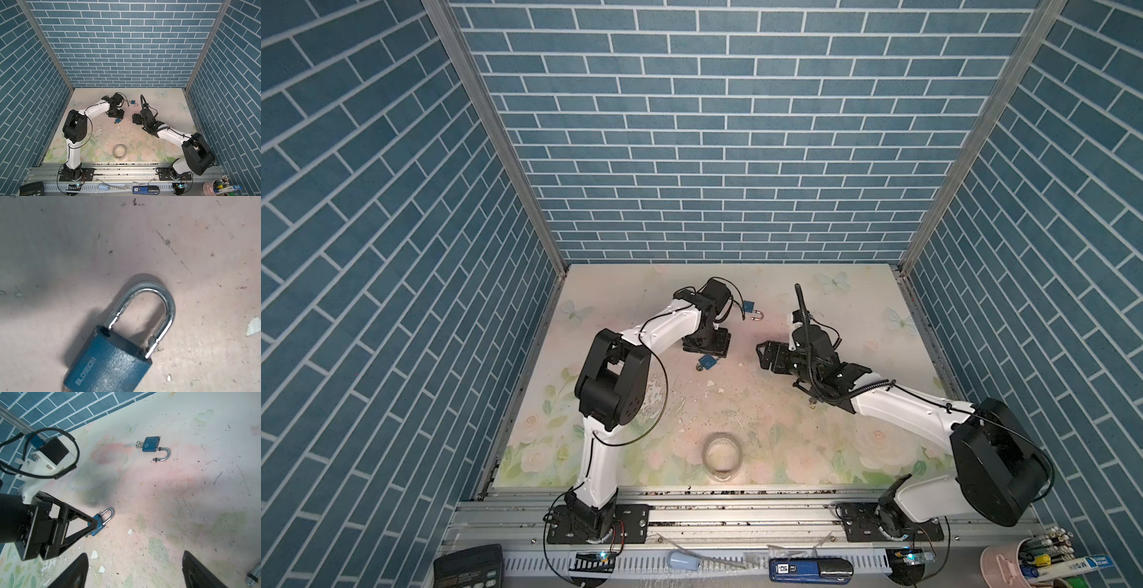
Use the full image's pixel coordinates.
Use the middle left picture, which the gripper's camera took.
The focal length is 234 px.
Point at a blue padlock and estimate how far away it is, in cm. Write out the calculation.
Position in the image: (108, 378)
Edges: (96, 327), (151, 361)
Apparent size = √((151 − 96)² + (361 − 327)²) = 65 px
Real size ≈ 3.7 cm
Depth = focal length × real size ÷ apparent size = 234 × 3.7 ÷ 65 = 13.3 cm
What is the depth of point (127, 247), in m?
0.127
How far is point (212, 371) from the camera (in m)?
0.148
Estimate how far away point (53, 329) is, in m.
0.134
